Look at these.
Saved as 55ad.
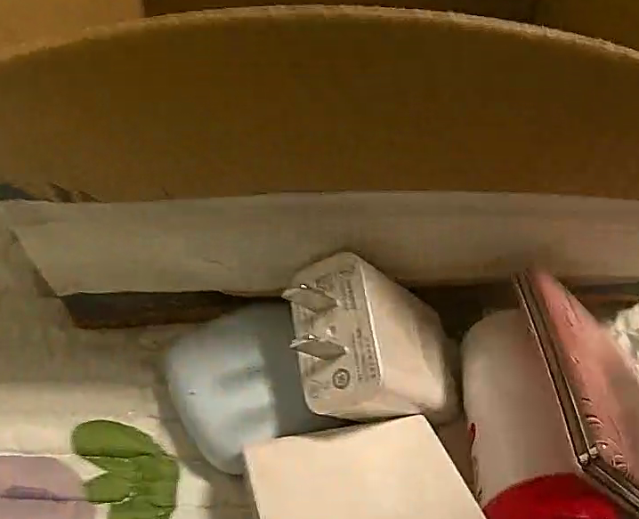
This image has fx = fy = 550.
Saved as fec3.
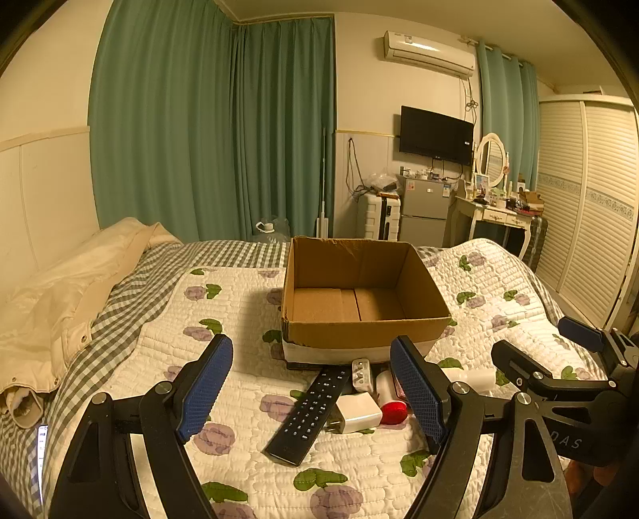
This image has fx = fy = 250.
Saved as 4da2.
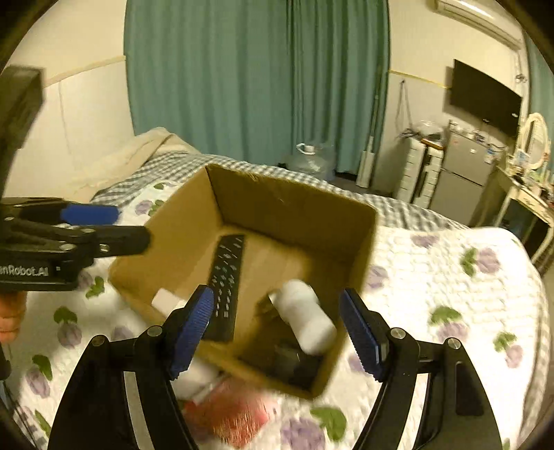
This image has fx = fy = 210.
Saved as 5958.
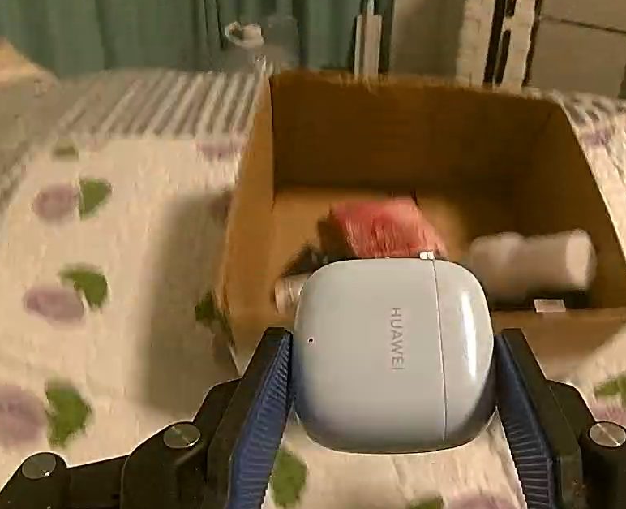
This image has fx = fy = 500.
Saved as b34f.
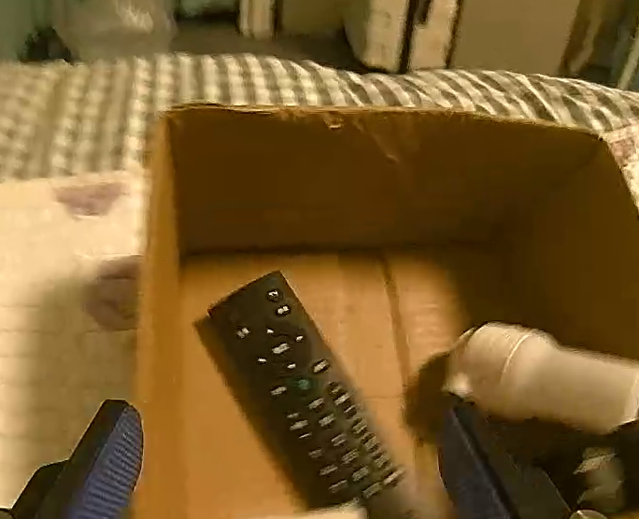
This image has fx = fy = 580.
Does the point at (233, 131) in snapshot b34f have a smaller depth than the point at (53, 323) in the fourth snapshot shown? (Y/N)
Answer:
Y
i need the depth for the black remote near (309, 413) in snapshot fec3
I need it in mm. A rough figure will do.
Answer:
243
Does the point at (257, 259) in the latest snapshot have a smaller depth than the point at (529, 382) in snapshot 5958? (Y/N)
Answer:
N
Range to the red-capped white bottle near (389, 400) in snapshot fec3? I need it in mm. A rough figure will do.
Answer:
264
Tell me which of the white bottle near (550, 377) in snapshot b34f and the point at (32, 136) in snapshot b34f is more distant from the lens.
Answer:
point at (32, 136) in snapshot b34f
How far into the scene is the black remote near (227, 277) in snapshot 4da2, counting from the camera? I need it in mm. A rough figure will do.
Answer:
270
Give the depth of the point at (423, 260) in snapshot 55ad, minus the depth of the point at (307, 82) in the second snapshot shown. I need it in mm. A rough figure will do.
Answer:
-1595
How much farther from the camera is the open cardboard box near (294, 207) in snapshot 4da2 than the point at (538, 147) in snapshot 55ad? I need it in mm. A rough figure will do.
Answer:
135
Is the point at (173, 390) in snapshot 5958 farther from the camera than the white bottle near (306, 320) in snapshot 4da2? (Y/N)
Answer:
Y
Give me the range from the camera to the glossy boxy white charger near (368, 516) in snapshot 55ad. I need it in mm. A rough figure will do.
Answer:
110
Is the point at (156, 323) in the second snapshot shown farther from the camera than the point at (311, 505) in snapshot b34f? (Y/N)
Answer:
Y
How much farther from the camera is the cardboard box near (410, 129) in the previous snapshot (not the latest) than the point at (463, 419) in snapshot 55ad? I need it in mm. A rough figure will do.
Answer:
211
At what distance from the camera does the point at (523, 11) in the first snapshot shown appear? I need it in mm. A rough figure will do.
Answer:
272
